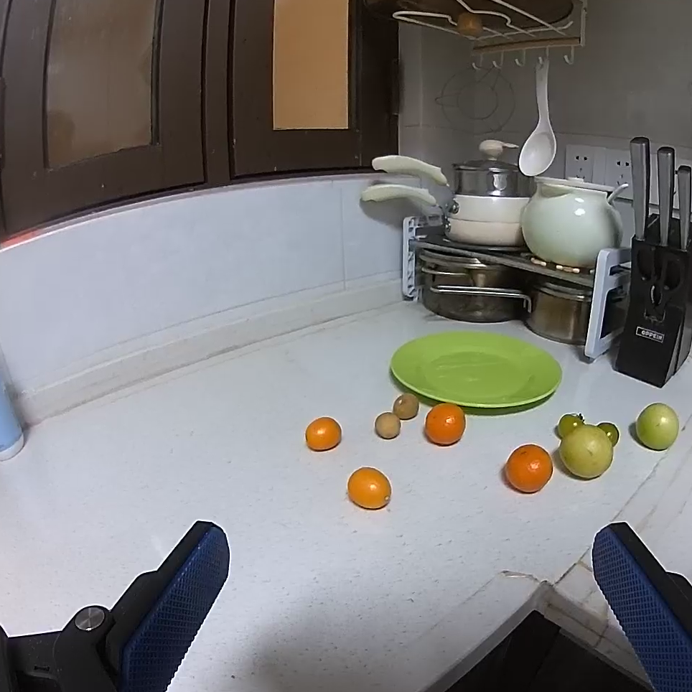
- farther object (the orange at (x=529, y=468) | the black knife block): the black knife block
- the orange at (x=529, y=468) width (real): 4.3 centimetres
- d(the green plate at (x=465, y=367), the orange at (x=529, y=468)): 24.7 centimetres
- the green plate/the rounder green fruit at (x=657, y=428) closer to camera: the rounder green fruit
